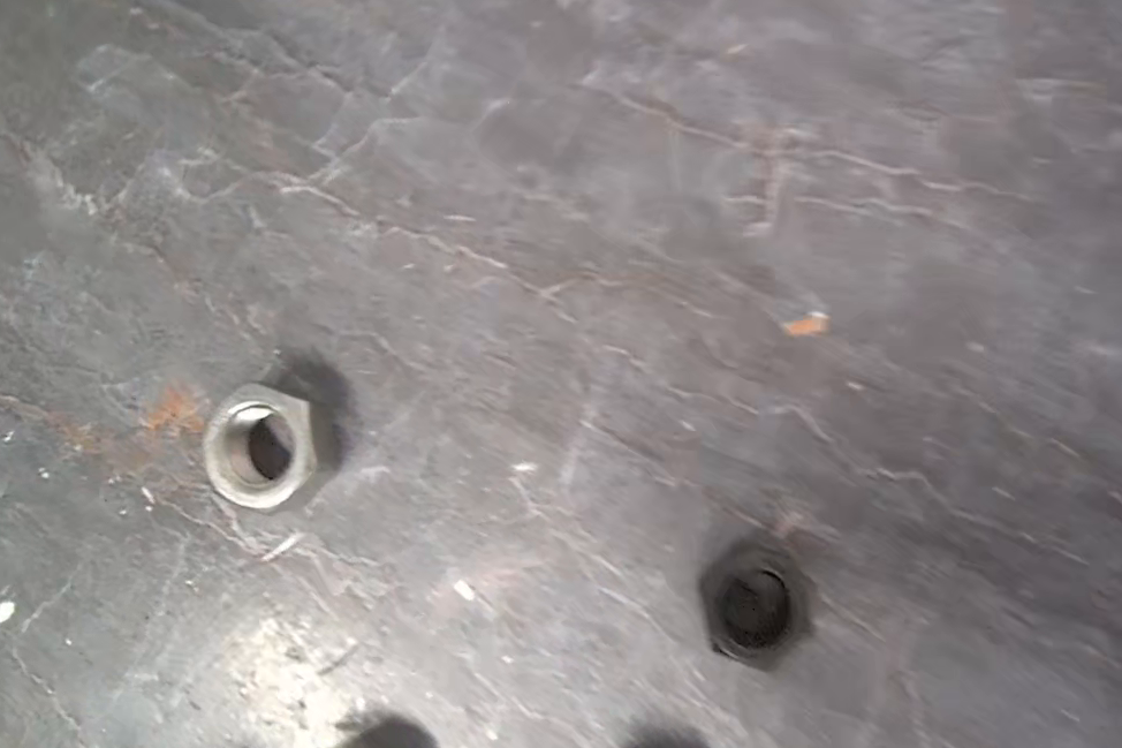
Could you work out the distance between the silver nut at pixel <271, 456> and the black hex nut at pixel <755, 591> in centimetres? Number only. 10.9
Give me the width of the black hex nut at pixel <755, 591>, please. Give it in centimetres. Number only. 2.2
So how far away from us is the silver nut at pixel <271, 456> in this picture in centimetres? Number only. 17.2
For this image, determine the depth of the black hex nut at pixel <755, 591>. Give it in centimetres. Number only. 15.7
